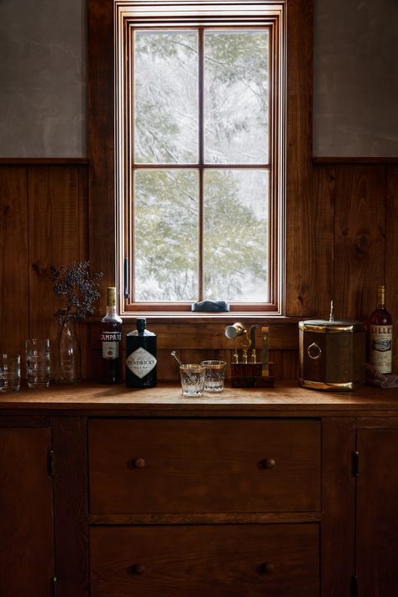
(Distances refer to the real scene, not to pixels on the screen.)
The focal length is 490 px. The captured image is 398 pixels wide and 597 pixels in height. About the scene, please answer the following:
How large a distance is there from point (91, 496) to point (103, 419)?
0.90 ft

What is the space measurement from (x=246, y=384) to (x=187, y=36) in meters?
1.60

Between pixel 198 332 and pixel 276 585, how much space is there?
3.24 ft

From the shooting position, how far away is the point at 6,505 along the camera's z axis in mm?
1752

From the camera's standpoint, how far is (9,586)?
1.77 metres

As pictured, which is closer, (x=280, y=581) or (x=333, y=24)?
(x=280, y=581)

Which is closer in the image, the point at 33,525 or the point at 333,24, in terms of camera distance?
the point at 33,525

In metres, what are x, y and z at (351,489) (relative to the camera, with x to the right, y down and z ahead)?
(0.53, 0.67, 1.72)

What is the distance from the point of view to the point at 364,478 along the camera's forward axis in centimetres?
172

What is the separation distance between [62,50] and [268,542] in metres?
2.14

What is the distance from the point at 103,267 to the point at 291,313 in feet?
2.77

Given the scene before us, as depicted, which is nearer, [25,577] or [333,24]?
[25,577]

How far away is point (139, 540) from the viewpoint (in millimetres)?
1724

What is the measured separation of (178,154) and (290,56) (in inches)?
25.1

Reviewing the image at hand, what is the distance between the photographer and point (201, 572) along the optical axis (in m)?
1.72

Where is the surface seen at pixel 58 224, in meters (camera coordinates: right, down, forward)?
(-0.62, -0.33, 2.17)

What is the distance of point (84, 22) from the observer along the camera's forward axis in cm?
213

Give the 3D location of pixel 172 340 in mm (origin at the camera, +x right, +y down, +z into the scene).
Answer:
(-115, 182, 2135)

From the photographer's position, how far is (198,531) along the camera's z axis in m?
1.72

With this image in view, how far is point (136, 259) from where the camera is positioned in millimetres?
2314

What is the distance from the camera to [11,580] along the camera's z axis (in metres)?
1.76
